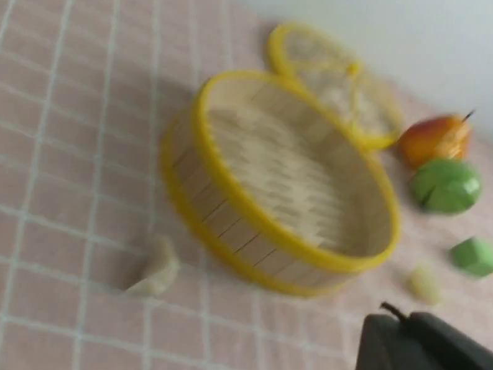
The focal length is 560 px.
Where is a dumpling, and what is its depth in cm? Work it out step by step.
Position in the image: (157, 272)
Edge pixels: (147, 264), (173, 281)
Apparent span = sqrt((173 - 147)**2 + (281 - 264)**2) = 31 px
True span ~ 2.5 cm
Depth = focal length * true span / apparent span = 560 * 2.5 / 31 = 45.2 cm
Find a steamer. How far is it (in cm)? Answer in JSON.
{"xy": [215, 214], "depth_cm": 44.3}
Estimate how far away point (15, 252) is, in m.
0.380
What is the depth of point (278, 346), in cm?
47.3
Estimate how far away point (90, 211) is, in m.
0.439
